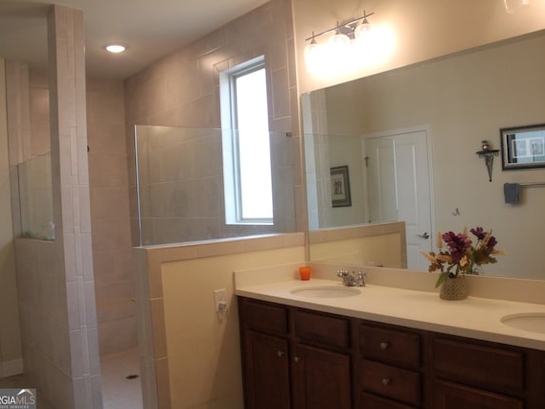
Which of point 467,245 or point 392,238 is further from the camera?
point 392,238

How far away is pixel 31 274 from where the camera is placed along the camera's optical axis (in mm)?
3763

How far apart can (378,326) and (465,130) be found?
0.97m

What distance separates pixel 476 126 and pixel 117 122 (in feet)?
12.6

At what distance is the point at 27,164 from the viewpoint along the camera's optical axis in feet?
13.0

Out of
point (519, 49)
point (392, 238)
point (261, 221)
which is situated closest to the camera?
point (519, 49)

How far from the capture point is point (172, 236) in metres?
2.71

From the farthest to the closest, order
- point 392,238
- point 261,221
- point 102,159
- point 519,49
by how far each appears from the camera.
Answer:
point 102,159
point 261,221
point 392,238
point 519,49

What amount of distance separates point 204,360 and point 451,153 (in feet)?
5.35

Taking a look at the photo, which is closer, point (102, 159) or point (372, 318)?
point (372, 318)

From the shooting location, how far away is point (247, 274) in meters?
2.71

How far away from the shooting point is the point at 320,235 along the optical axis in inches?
116

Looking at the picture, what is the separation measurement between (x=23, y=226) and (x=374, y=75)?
3.22m

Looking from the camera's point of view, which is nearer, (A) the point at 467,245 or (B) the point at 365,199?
(A) the point at 467,245

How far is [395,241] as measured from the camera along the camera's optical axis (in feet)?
8.25

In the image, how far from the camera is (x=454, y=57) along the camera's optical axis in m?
2.22

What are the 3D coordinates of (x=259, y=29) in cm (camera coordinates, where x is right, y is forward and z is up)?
(-9, 327, 119)

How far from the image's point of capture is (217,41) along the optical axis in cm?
370

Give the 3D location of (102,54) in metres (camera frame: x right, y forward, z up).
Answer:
(-1.45, 4.13, 1.28)

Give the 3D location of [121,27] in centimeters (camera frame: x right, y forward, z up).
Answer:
(-109, 351, 128)

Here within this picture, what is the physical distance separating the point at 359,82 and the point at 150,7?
150 cm

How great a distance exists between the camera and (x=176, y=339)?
246 cm

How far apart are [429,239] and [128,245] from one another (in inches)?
139
